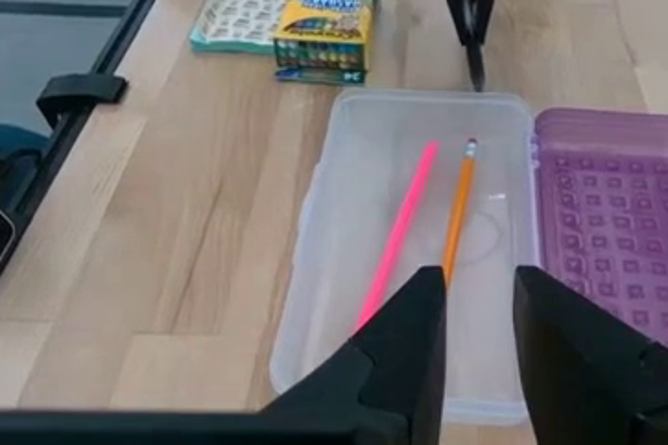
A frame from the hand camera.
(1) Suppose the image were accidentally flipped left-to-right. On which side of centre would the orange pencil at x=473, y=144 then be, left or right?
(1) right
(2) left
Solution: (2) left
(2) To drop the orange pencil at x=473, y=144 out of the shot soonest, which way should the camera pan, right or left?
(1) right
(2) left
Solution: (2) left
